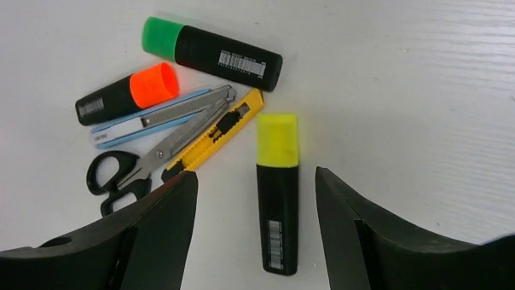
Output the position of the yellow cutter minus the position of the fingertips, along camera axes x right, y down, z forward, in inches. (-0.6, -1.2, 2.9)
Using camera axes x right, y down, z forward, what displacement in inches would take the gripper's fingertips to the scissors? (-4.1, 0.7, 4.8)
